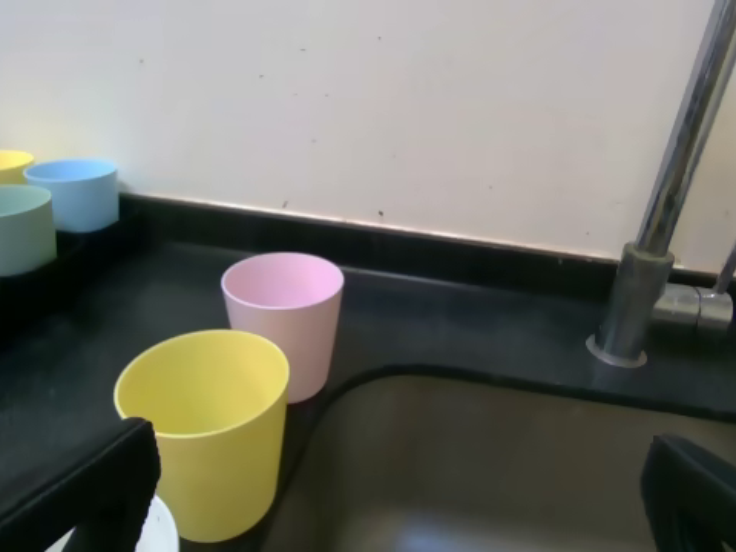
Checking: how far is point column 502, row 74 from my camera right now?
~41 cm

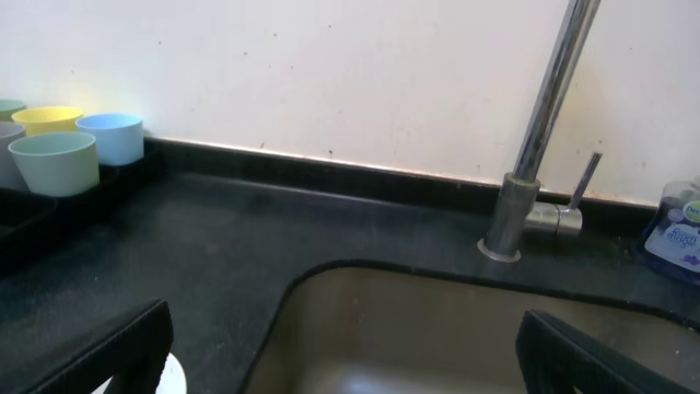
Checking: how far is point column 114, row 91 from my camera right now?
~50 cm

